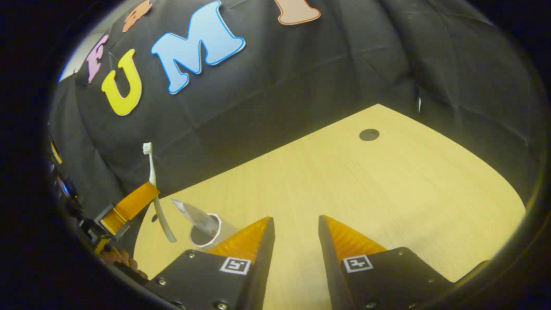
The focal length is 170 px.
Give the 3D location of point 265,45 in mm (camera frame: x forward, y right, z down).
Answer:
(427, -44, -393)

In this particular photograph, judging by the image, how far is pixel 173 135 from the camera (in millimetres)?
615

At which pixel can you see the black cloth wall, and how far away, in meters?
(379, 49), 0.396 meters

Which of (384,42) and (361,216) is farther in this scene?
(384,42)

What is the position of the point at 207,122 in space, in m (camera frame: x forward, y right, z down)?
(0.588, -0.263, -0.134)

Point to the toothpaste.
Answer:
(192,215)

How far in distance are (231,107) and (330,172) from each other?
417 millimetres

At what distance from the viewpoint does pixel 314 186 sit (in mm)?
347

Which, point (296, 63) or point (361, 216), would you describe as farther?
point (296, 63)

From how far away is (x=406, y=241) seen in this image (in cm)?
14.7

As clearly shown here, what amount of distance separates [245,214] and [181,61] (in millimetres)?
627

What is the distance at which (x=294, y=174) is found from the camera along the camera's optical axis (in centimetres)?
41.3

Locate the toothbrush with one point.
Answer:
(164,223)

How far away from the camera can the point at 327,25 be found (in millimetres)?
377

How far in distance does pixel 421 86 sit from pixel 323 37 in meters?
0.414

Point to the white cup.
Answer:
[206, 230]

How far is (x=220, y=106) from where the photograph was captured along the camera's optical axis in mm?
552

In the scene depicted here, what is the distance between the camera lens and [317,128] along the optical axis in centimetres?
59.5

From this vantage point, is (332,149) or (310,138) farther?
(310,138)

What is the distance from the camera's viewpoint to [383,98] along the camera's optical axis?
1.672 ft

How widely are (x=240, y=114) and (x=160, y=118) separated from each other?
1.232ft
